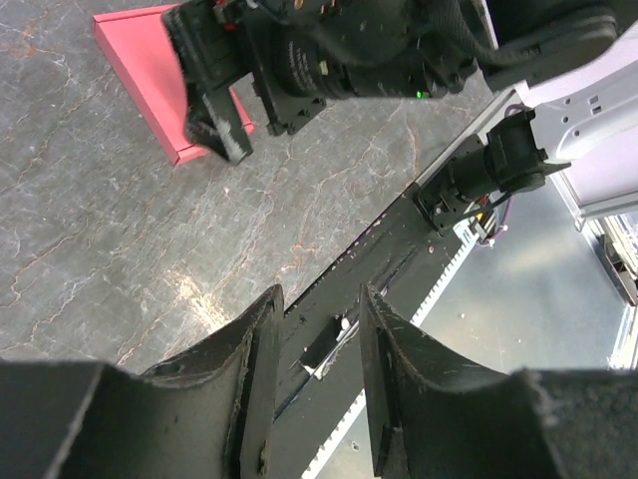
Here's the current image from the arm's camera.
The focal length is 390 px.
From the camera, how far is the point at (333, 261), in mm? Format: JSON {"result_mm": 419}
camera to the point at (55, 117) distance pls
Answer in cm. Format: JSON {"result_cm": 30.2}
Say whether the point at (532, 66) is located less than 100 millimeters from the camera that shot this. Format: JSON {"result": false}
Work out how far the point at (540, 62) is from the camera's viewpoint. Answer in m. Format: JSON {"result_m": 0.177}
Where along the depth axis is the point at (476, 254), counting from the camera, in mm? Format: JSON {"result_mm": 552}
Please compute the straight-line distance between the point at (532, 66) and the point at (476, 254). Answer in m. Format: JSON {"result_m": 0.402}
